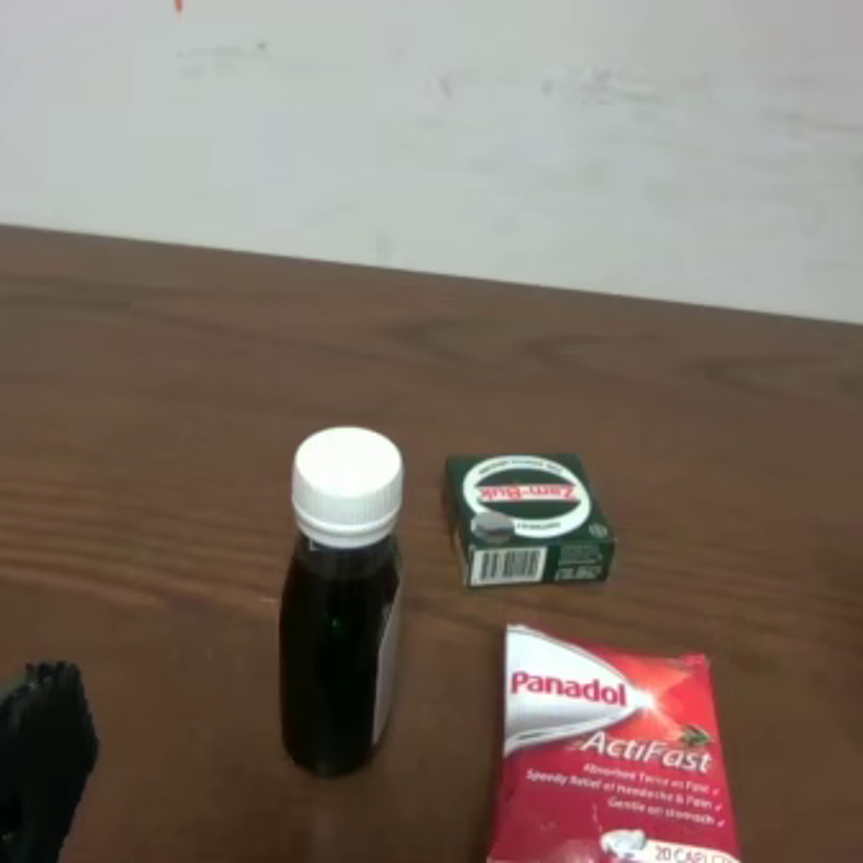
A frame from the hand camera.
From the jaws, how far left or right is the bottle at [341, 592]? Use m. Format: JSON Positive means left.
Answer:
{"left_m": 0.033}
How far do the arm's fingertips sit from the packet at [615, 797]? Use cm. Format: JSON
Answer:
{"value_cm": 16.4}
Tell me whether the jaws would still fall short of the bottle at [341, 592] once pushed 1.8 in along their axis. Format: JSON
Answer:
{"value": true}
